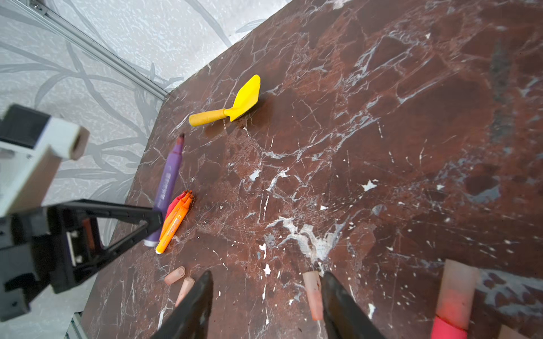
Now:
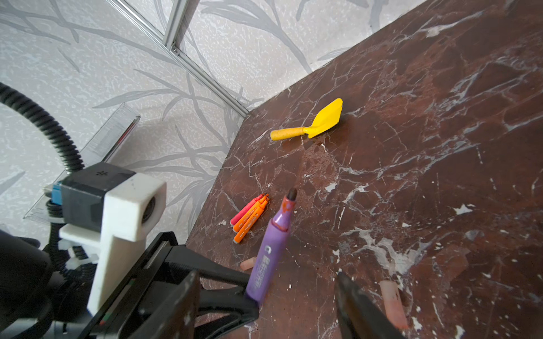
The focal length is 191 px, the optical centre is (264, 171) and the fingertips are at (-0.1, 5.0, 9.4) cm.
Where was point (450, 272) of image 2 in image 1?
[361, 251]
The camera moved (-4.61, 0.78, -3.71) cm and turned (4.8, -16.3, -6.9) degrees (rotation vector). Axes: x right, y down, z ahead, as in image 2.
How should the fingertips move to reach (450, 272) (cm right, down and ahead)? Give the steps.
Same point in image 1: (361, 251)
Lens distortion: small
With the camera's turn undone = (361, 251) rotated by (-4.8, 16.3, 6.9) degrees = (435, 309)
Parallax in y = 309 - 272 = 37 px
Pixels from centre = 309 - 171 = 138 px
Depth = (focal length * move down - pixels from centre * move ahead) / parallax = (191 * 0.78 - 138 * (-3.71)) / 37 = (148.98 - (-511.98)) / 37 = 660.96 / 37 = 17.9 cm
Right of the camera ~ 17.5 cm
Down from the camera ~ 8.9 cm
Offset = (right, down, depth) - fingertips = (17.5, 8.9, 17.9) - (-0.1, 5.0, 9.4) = (17.6, 3.9, 8.5) cm
Would the fingertips close on that exact spot? no
